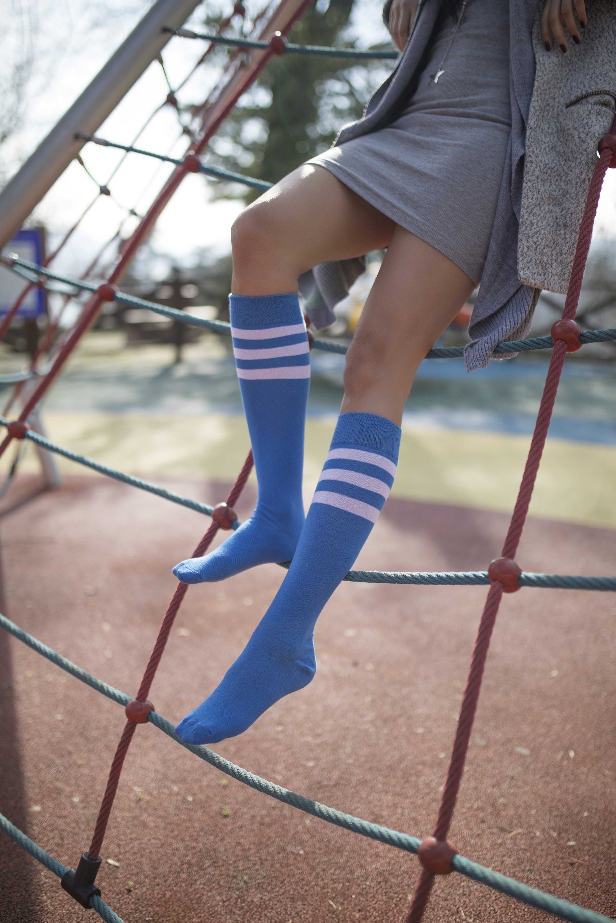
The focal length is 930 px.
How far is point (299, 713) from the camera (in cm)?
205.3
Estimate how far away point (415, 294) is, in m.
1.307
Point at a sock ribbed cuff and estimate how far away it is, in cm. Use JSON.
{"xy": [264, 309], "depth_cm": 136.5}
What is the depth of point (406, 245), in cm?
132.5
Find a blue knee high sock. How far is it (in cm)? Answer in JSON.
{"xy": [306, 580], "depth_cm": 123.2}
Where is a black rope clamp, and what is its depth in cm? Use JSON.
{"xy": [82, 881], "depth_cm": 140.2}
